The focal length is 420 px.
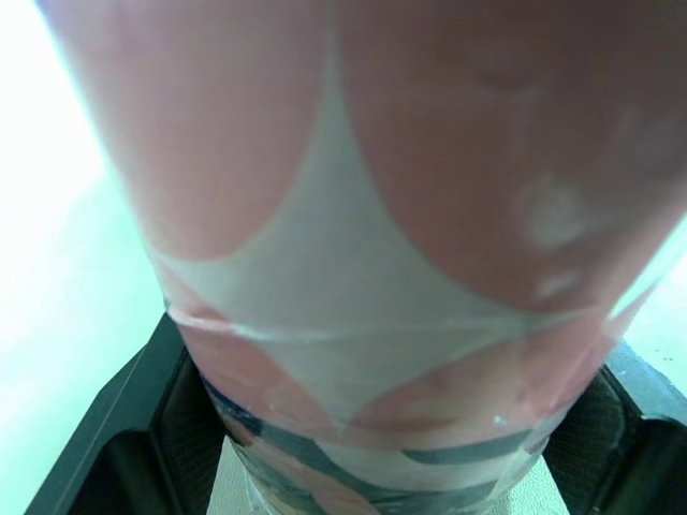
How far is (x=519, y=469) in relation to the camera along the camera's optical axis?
2.74 inches

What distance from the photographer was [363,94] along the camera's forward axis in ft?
0.14

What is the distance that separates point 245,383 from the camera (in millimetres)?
61

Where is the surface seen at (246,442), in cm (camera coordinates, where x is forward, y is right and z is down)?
(6.8, -1.6, 3.0)

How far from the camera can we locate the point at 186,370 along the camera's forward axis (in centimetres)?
6.4

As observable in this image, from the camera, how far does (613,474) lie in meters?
0.06

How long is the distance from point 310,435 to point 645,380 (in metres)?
0.05

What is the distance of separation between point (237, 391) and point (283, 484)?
0.02 m

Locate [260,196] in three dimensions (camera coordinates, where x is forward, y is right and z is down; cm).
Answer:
(5.1, -1.0, -0.7)

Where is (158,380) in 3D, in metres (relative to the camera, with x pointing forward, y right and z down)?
(0.062, -0.028, 0.018)

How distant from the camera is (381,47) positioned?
4.1 cm

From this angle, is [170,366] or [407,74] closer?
[407,74]

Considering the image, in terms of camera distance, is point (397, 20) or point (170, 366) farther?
point (170, 366)

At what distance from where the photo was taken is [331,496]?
0.06 m

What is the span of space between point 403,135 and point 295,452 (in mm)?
47

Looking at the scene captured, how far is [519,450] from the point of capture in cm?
6.6

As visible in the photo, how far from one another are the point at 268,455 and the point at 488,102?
5.8 centimetres

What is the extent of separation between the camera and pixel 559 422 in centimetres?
7.0

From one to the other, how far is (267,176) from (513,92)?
28 mm

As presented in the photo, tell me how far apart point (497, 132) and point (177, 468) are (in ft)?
0.21

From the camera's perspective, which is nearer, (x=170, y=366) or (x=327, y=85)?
(x=327, y=85)
